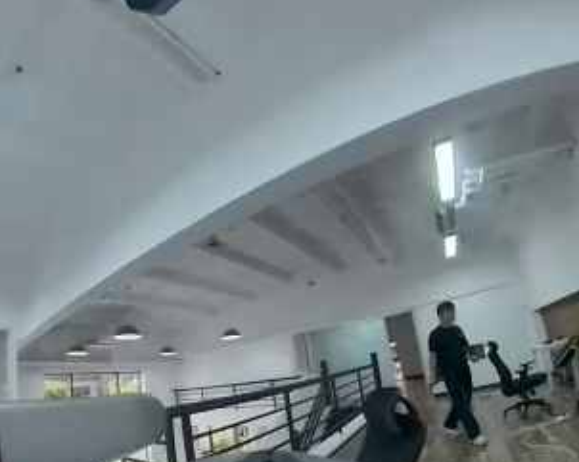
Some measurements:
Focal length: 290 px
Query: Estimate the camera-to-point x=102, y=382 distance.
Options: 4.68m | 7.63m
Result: 4.68m
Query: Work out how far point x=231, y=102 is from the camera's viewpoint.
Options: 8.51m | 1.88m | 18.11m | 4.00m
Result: 1.88m
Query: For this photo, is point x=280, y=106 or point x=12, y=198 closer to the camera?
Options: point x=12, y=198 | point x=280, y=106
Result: point x=280, y=106
